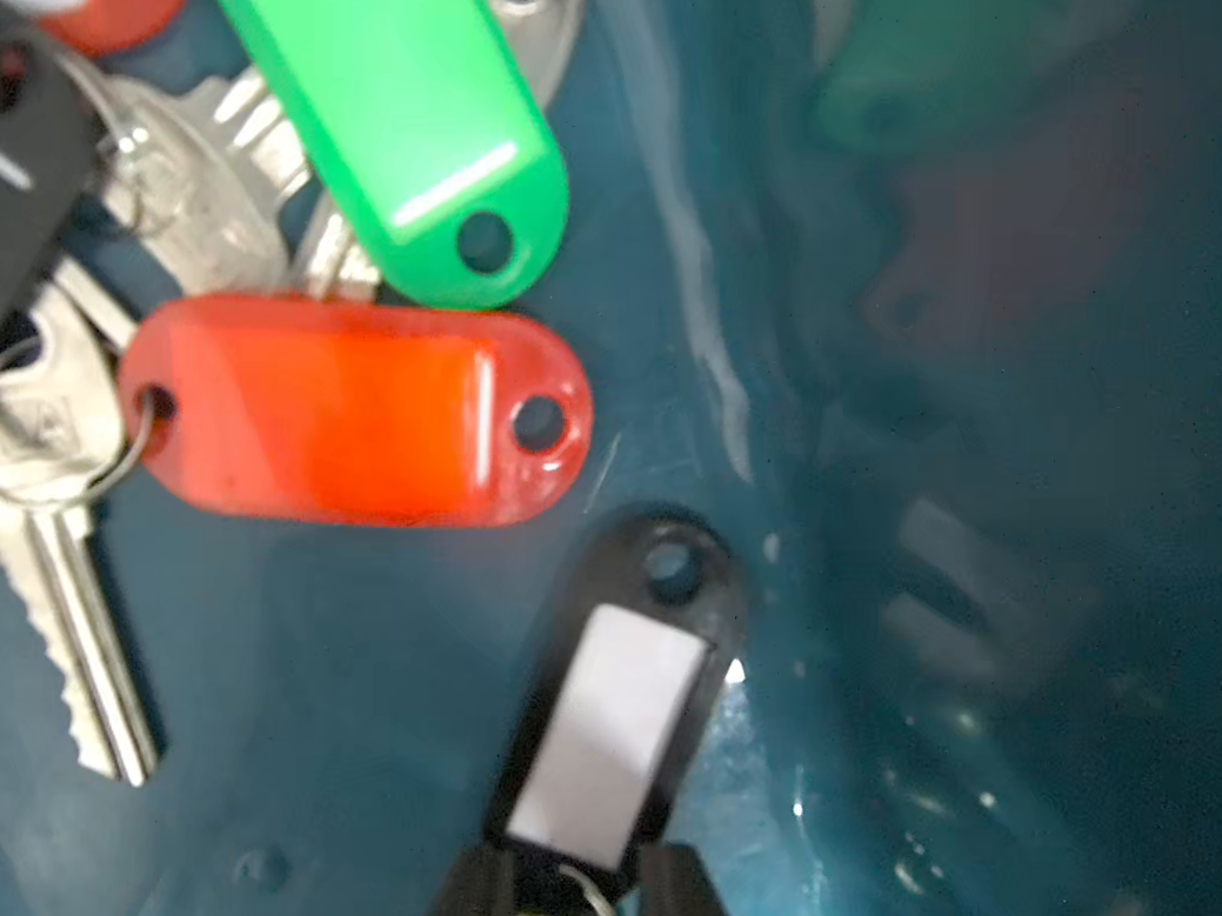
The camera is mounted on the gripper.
- If this photo were rotated 90 degrees counterclockwise, would the red-tagged key near (371, 416) end up nearer the top or bottom?
= bottom
- Suppose the lens faces south horizontally: is the red-tagged key near (371, 416) more to the east or west of the image centre?
= east
